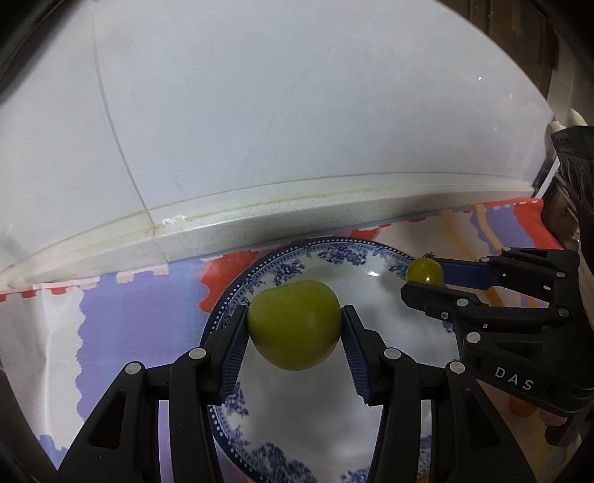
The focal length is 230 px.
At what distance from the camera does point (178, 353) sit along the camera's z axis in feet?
0.49

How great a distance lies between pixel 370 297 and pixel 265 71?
0.19 metres

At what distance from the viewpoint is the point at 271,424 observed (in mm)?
118

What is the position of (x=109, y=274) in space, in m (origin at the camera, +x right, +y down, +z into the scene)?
(-0.189, 0.022, 0.177)

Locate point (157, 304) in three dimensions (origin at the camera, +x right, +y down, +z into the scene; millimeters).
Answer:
(-118, 45, 169)

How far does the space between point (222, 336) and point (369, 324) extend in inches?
4.86

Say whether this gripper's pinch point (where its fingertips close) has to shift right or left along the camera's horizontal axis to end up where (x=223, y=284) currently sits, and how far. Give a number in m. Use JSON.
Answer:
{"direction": "left", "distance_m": 0.060}

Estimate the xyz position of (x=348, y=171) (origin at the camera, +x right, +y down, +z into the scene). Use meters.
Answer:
(0.049, -0.072, 0.190)

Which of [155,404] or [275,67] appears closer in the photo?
[155,404]

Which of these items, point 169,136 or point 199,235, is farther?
point 199,235

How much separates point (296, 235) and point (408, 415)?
0.18 metres

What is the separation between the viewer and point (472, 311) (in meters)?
0.08

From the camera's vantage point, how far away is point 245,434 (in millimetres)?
108

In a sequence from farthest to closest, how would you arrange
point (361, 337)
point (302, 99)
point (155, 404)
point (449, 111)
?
point (449, 111) > point (302, 99) > point (361, 337) > point (155, 404)

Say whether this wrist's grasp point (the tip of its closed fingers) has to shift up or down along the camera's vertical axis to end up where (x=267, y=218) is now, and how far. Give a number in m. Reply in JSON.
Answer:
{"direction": "up", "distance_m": 0.063}

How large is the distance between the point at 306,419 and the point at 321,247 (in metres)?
0.14

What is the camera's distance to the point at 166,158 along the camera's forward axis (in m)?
0.14

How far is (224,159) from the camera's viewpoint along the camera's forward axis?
0.15 meters

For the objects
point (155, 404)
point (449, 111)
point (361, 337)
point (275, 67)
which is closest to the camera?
point (155, 404)

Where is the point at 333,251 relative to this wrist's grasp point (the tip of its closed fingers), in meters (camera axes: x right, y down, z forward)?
(0.035, -0.036, 0.071)

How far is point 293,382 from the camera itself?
13.9 cm

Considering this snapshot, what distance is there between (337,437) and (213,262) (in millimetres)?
173

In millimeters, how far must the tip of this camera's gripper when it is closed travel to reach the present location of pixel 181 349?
98

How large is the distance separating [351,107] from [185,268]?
0.632ft

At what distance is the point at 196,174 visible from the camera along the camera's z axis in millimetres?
154

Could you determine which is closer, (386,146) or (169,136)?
(169,136)

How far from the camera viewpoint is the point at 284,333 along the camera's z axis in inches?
3.49
